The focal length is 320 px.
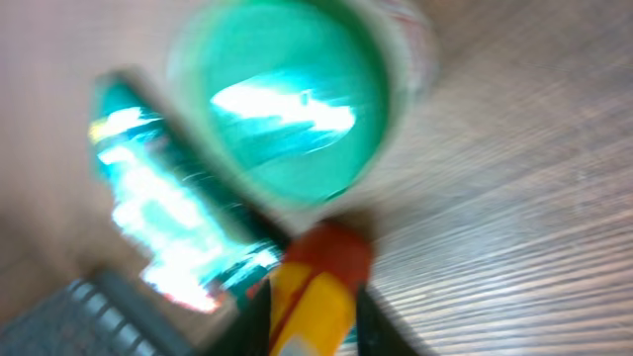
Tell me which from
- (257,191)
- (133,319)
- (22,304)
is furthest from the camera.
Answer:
(22,304)

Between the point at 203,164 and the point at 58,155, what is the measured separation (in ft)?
0.848

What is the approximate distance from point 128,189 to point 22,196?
1.501ft

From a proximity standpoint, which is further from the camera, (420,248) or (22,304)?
(22,304)

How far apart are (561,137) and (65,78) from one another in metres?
0.372

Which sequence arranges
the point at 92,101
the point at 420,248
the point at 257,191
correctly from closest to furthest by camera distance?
the point at 420,248 < the point at 257,191 < the point at 92,101

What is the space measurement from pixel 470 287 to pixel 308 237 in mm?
106

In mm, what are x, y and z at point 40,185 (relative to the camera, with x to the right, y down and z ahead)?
(-406, 12, 471)

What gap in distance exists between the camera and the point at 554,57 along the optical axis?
0.122 m

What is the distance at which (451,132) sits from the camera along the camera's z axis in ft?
0.506

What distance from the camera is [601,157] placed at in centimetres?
13.1

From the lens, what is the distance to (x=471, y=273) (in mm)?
191

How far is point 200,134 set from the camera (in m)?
0.242

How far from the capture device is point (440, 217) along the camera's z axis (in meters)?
0.181

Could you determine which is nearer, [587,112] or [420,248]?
[587,112]

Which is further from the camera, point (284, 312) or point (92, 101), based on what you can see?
point (92, 101)

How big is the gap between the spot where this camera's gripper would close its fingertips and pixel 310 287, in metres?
0.090

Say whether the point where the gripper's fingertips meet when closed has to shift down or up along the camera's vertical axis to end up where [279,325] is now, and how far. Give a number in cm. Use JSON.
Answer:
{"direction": "down", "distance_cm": 4.4}

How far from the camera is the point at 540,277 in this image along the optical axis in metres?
0.172

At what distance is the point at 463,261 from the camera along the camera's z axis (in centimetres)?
18.9

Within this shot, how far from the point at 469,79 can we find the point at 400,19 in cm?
4.0

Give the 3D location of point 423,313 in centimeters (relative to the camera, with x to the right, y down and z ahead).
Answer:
(7.9, 9.8, 22.9)

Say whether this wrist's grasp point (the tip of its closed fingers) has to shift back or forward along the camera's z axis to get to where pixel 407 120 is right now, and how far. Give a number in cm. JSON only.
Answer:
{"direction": "forward", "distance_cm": 6.6}

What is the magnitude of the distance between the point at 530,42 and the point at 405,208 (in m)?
0.102

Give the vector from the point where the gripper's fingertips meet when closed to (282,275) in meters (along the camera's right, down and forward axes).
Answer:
(-0.018, 0.024, 0.096)

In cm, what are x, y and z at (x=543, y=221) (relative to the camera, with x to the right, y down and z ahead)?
(11.3, 2.1, 15.5)

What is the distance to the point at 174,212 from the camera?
0.815 feet
